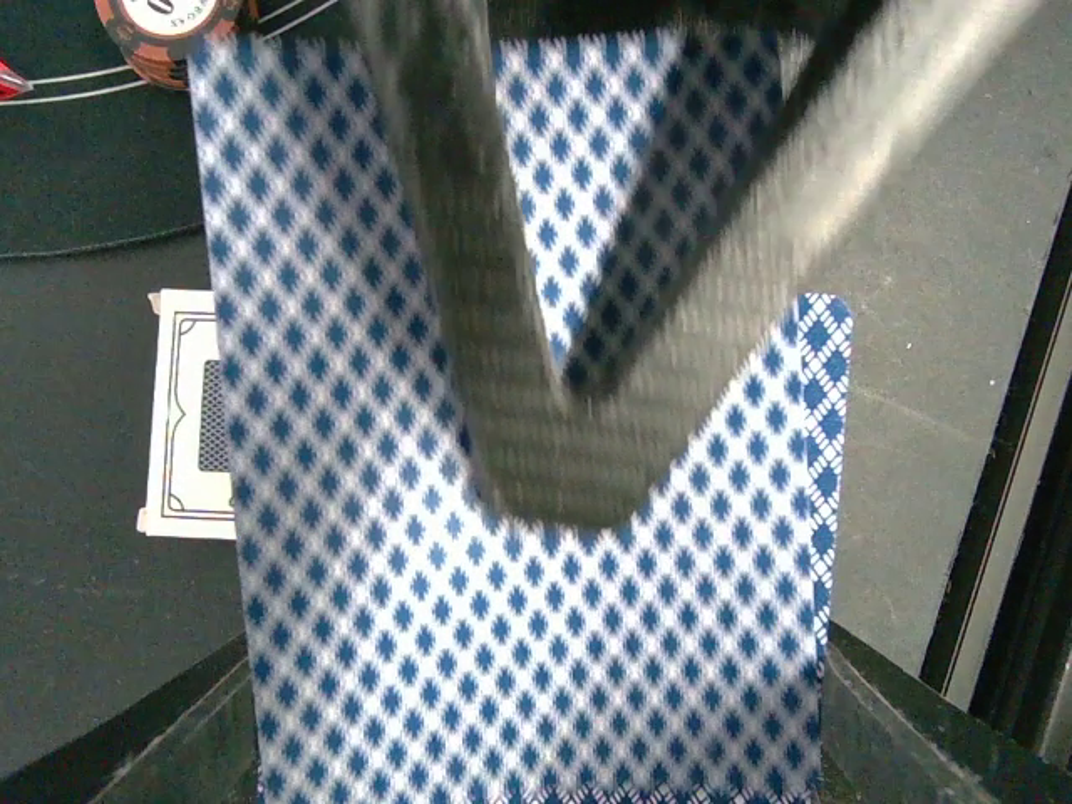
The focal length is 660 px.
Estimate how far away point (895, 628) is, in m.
0.187
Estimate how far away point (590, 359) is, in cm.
6.7
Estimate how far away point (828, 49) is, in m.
0.054
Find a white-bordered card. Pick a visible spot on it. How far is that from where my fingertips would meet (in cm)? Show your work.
Where the fingertips would meet: pixel (541, 634), depth ≈ 9.6 cm
White-bordered card: pixel (188, 419), depth ≈ 16.8 cm
Forward = object depth - fingertip depth = 16.8 - 9.6 = 7.2 cm
Right of the fingertips ≈ -9.1 cm
Down from the fingertips ≈ -3.0 cm
Total distance = √(forward² + right² + down²) = √(7.2² + (-9.1)² + (-3.0)²) = 12.0 cm
